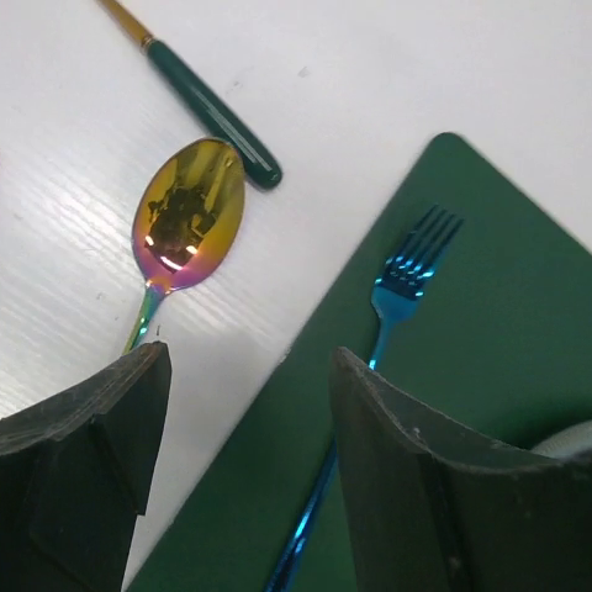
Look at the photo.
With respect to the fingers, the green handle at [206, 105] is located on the left.
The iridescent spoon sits 3 inches from the gripper's fingertips.
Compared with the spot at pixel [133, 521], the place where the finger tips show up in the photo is higher.
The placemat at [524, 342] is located 7 inches from the end effector's fingertips.
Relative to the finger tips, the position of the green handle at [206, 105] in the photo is higher.
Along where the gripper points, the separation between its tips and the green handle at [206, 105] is 5 inches.
